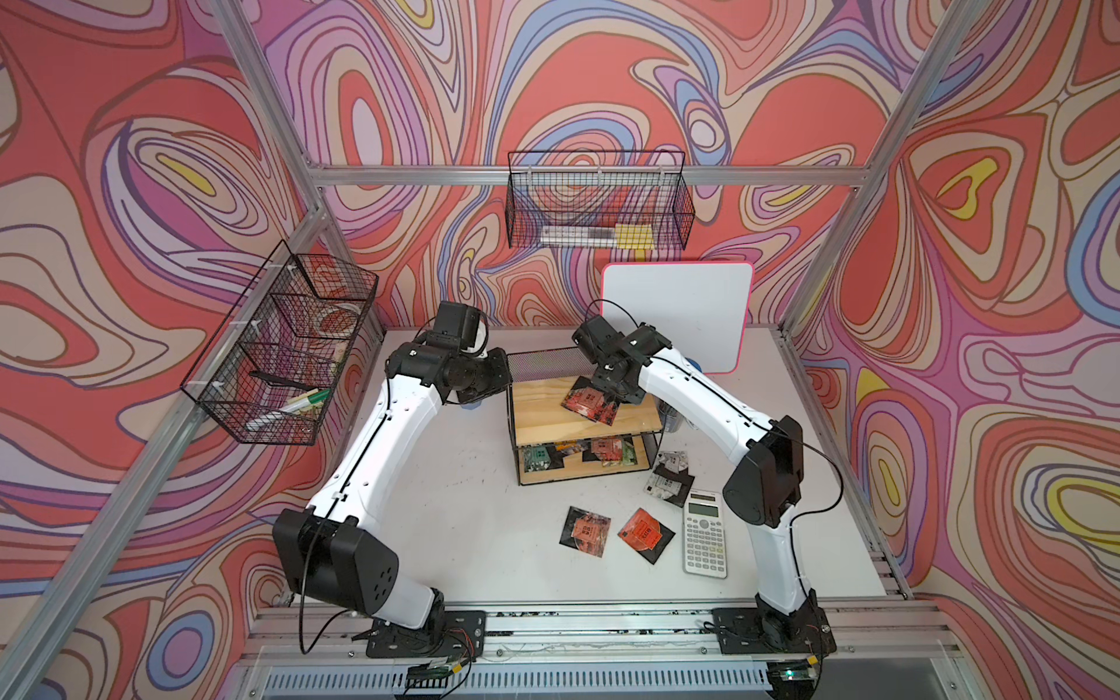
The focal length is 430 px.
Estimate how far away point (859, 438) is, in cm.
97.8
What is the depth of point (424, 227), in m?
1.03
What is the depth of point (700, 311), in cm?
100.3
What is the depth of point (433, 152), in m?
0.90
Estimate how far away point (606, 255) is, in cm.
109.7
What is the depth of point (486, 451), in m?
0.98
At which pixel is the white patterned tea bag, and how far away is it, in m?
(670, 479), 0.922 m
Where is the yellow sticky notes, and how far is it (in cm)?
(627, 232), 92.4 cm
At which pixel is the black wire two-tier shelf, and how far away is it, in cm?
(553, 440), 80.3 cm
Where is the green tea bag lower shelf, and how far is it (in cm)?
(536, 458), 94.6 cm
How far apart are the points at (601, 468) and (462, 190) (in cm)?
69.5
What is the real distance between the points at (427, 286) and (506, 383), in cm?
59.0
